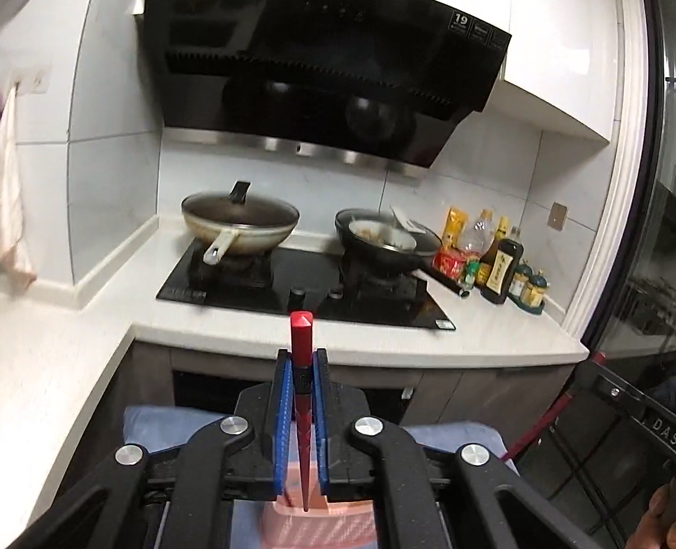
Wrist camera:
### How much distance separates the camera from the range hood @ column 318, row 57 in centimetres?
69.1

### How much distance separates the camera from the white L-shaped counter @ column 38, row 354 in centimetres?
43.2

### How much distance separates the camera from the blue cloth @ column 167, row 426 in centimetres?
47.5

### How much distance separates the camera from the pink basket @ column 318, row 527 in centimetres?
30.5

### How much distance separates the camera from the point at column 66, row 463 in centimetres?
31.4

